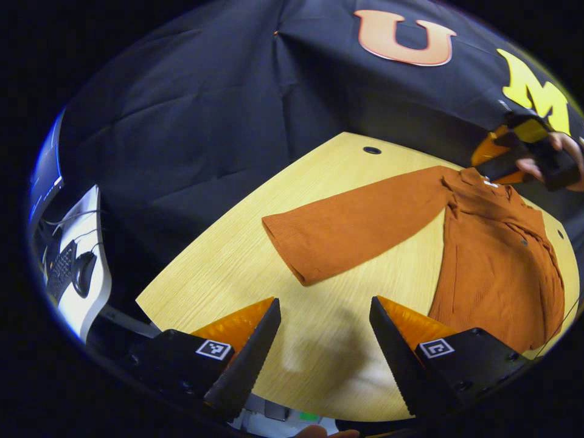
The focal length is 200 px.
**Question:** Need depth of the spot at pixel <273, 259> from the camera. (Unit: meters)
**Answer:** about 0.221 m

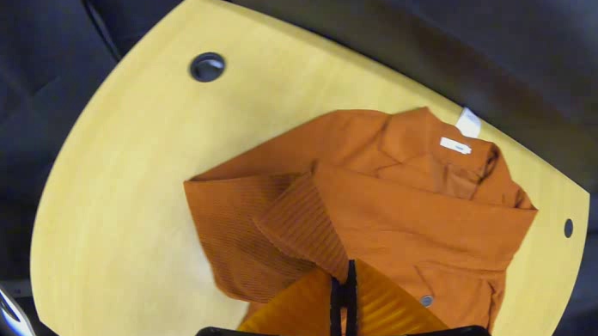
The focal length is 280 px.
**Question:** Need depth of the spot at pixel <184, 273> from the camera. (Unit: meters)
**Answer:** about 0.308 m

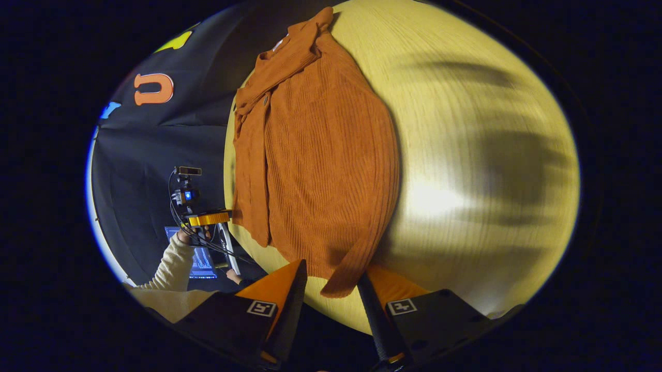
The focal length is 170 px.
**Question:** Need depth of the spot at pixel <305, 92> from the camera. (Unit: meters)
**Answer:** about 0.179 m

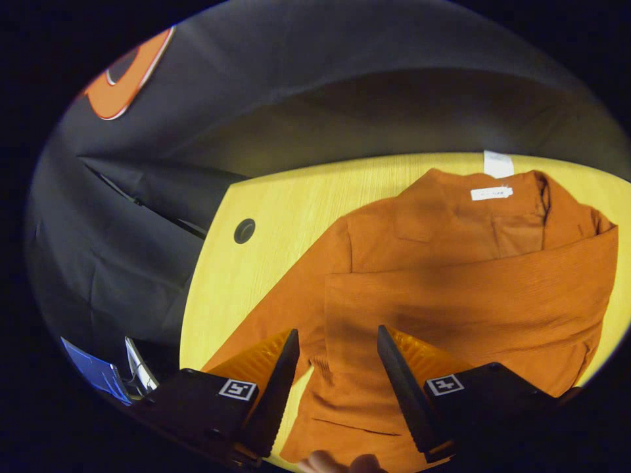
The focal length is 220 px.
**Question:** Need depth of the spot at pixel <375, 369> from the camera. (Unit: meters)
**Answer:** about 0.175 m

